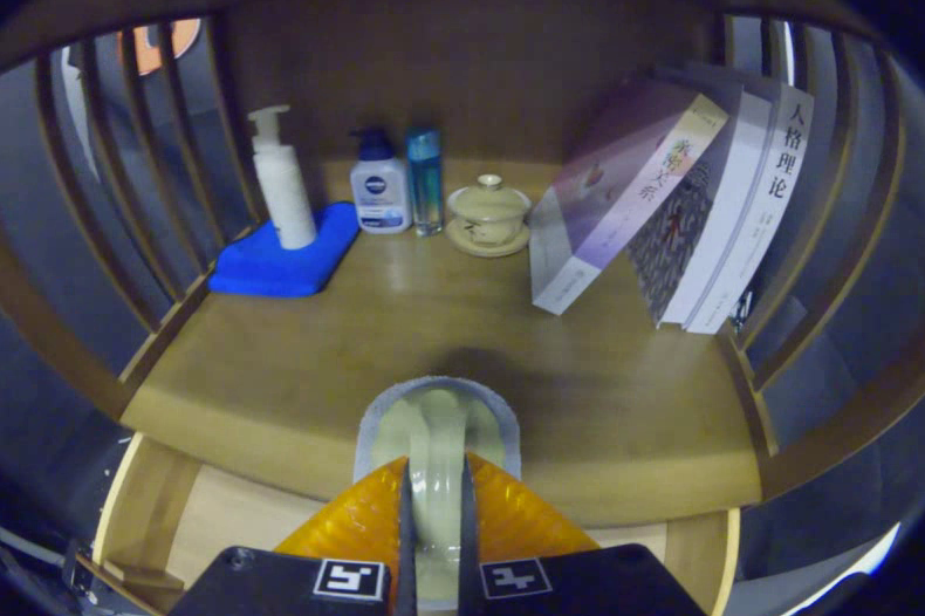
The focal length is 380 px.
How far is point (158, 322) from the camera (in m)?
0.293
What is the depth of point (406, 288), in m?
0.356
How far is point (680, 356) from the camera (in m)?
0.271
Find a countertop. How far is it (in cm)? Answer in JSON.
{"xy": [618, 409], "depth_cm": 24.2}
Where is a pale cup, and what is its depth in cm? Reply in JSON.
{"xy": [437, 458], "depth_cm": 13.4}
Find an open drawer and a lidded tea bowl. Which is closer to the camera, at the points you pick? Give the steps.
Open drawer: at (233, 515), depth ≈ 28.0 cm
Lidded tea bowl: at (488, 214), depth ≈ 34.3 cm
Compare the depths: 28.0 < 34.3
Answer: open drawer
